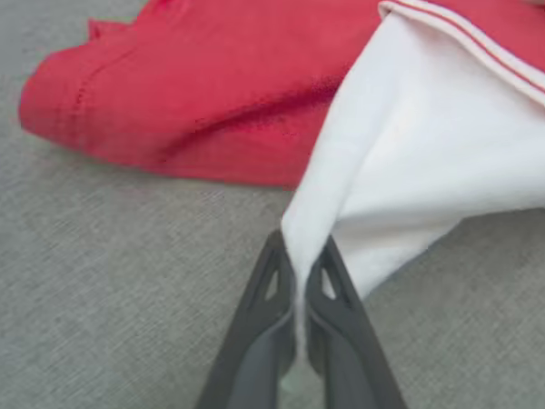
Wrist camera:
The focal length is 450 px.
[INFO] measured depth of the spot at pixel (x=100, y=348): 5.9 inches.
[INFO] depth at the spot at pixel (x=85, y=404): 5.7 inches.
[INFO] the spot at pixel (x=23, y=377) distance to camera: 5.8 inches.
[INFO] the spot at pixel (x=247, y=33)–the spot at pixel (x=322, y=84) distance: 1.7 inches.
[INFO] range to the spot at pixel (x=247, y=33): 6.9 inches.
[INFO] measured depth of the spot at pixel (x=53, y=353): 5.9 inches.
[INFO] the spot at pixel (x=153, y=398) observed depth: 5.7 inches.
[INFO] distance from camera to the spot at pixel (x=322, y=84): 6.2 inches.
